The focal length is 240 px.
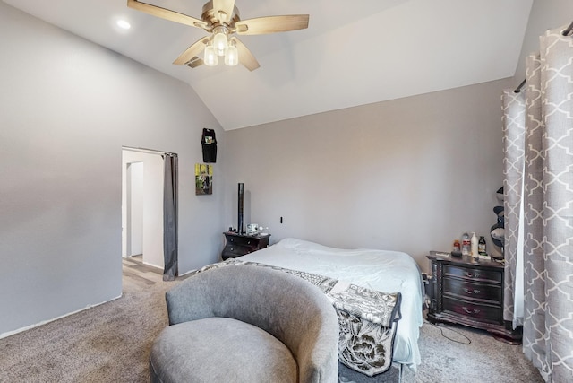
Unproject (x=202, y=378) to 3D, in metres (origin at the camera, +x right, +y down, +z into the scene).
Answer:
(-0.42, 0.93, 1.19)

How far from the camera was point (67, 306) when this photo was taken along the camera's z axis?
276 centimetres

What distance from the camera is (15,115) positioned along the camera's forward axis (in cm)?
241

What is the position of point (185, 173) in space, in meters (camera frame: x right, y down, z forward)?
(-1.74, -0.31, 4.11)

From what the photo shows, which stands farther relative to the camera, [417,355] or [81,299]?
[81,299]

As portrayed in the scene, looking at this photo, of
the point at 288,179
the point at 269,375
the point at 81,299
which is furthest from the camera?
the point at 288,179

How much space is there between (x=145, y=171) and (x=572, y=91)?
18.0ft

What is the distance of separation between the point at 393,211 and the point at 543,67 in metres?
2.14

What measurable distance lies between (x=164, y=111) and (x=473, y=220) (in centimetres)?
455

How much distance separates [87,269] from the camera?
293cm

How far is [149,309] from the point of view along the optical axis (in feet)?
9.57

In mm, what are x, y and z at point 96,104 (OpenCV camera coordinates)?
(-2395, -1093, 2998)

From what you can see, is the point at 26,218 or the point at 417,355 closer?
the point at 417,355

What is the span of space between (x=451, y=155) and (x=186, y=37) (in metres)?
3.51

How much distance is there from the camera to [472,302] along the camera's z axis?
8.09 feet

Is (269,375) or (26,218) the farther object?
(26,218)

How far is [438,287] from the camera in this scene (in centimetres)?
260

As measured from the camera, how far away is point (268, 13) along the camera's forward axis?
2.39 meters

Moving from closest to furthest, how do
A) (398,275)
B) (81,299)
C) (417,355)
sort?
(417,355) → (398,275) → (81,299)

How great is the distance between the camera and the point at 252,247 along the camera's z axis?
4.02 m

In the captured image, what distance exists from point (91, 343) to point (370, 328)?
2522 mm

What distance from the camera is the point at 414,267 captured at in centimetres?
263

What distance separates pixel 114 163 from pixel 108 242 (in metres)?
1.04
